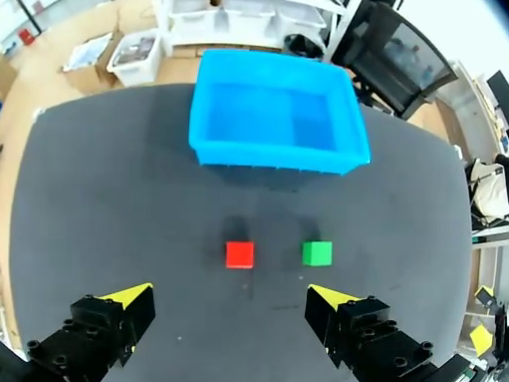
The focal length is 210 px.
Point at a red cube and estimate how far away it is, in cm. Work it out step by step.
Position in the image: (239, 252)
Edges: (226, 255), (253, 255)
Apparent size = 253 - 226 = 27 px
True size ≈ 3.1 cm
Distance from the camera = focal length · true size / apparent size = 210 · 3.1 / 27 = 24.1 cm
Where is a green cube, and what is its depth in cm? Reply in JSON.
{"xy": [317, 252], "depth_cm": 24.5}
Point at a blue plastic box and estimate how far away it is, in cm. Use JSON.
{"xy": [268, 110], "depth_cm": 30.3}
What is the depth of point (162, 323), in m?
0.248
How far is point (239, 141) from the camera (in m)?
0.293
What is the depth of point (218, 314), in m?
0.256
